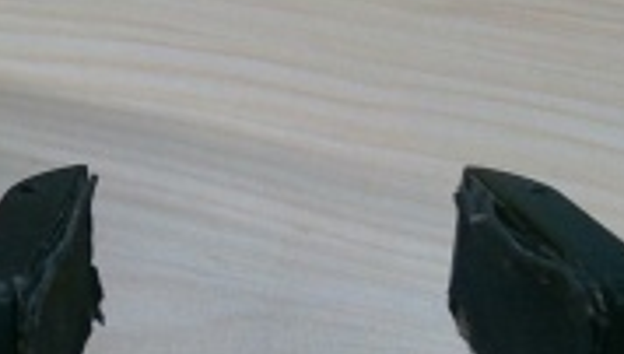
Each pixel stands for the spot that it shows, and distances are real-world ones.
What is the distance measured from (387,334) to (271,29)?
133mm

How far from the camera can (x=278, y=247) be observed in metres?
0.239

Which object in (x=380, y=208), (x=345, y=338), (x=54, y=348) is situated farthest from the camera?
(x=380, y=208)

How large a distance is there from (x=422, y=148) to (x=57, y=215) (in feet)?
0.623

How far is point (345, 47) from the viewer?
0.293 m

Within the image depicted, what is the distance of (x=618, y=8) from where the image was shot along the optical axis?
1.000ft

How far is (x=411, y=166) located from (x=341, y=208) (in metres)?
0.029

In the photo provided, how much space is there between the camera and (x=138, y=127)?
0.268 meters

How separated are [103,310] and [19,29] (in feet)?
0.450

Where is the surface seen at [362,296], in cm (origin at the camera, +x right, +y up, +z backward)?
(1.4, -3.5, -23.0)

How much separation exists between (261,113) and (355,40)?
0.051m

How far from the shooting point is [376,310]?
227mm

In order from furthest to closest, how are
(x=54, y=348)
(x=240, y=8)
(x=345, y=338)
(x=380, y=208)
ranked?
(x=240, y=8), (x=380, y=208), (x=345, y=338), (x=54, y=348)

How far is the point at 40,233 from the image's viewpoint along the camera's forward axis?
82 millimetres

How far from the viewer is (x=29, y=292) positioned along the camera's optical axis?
7.1 centimetres

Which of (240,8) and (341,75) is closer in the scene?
(341,75)

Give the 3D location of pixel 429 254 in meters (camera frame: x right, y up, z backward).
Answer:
(0.035, -0.024, -0.239)

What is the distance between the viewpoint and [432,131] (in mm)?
268

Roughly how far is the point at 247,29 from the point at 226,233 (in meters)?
0.095

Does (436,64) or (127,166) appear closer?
(127,166)

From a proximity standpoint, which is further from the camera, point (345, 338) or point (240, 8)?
point (240, 8)

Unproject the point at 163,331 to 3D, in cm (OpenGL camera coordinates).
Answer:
(-4.4, -4.6, -22.1)

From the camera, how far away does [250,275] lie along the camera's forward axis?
0.765ft
